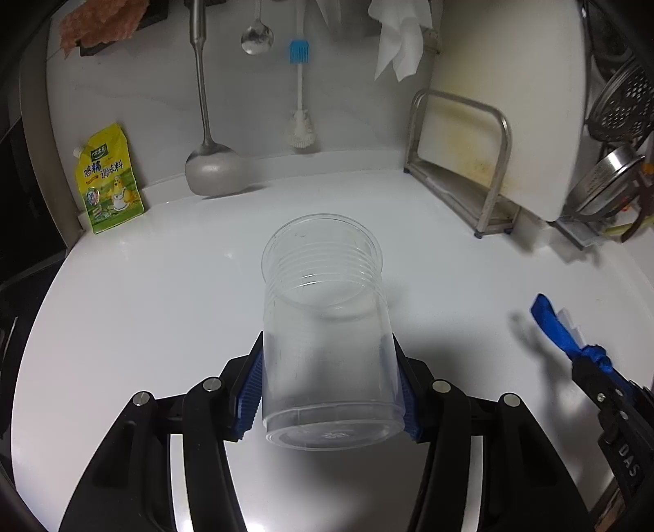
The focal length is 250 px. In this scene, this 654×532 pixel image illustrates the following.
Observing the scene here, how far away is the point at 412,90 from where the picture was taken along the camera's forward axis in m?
0.34

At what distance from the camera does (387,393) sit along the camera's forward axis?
0.271 feet

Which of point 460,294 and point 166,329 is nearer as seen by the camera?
point 166,329

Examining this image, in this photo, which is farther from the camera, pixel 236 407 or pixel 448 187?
pixel 448 187

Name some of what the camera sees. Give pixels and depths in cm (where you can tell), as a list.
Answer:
- empty clear plastic cup [327,327]
- white cutting board [510,102]: 18.1 cm
- white bench [163,310]: 20.5 cm
- counter [163,286]: 22.8 cm

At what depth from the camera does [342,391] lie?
0.08 meters

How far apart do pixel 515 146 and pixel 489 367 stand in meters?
0.24

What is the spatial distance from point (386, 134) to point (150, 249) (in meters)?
0.43

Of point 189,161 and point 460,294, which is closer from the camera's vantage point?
point 460,294

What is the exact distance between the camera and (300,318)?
105 millimetres

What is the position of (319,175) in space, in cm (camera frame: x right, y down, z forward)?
(-1.4, -17.1, 41.4)

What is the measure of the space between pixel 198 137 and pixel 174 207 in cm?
12.2

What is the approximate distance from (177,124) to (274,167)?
7.36 inches

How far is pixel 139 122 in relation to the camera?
26.3 cm

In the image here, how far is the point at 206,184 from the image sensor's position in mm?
324

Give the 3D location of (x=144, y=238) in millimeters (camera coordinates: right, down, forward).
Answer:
(-268, -51, 293)

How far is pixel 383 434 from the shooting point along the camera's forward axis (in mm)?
86

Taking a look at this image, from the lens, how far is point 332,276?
0.11 meters
